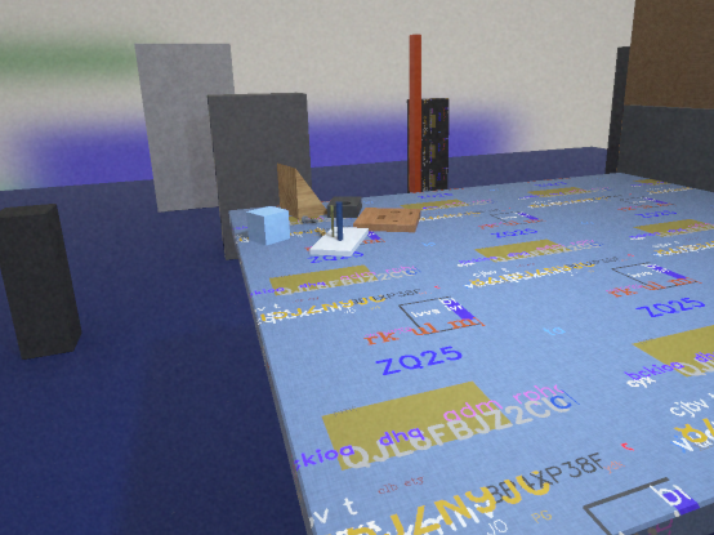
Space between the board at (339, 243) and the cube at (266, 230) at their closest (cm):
6.3cm
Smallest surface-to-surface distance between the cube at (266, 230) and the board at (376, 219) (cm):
11.5cm
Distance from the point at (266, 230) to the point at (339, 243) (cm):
12.7cm
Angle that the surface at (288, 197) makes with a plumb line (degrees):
0°
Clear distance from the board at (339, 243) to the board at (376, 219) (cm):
1.2cm
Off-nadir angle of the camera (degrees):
69°
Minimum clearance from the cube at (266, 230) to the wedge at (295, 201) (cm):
9.6cm
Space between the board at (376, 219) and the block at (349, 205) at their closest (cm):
1.1cm
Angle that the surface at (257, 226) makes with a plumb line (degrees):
0°
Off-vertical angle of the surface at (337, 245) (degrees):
86°
